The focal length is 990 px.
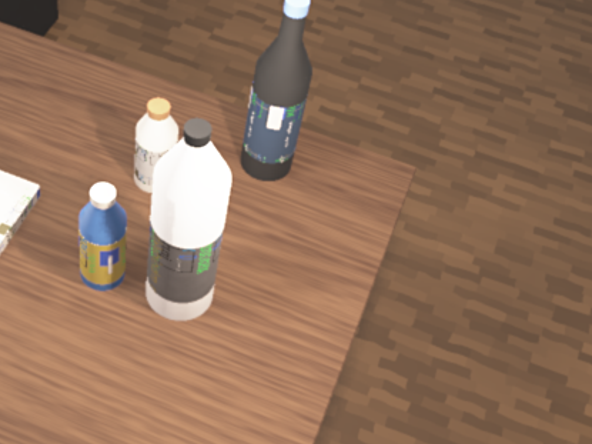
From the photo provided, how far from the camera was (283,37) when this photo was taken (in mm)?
1265

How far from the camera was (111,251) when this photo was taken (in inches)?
48.01

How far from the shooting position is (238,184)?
1.43 m

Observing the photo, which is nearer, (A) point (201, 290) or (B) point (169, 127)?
(A) point (201, 290)

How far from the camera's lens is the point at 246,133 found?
1.40 meters

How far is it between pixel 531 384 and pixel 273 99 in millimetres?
1229

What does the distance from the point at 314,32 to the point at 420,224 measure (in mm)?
736

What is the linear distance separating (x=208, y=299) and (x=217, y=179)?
9.07 inches

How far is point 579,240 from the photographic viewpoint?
257.2 cm

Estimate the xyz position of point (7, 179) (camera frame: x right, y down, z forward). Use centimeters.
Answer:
(-39.7, -5.9, 134.2)

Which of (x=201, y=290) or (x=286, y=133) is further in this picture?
(x=286, y=133)

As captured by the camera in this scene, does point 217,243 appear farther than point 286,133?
No

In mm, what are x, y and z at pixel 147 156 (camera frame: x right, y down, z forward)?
(-201, -89, 1338)

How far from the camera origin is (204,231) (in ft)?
3.73

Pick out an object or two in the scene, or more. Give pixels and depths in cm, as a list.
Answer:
- bottle [187, 224]: 111.7 cm

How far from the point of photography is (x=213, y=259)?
1.20 metres

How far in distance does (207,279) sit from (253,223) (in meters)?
0.19

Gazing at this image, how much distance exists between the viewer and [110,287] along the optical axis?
4.196 ft
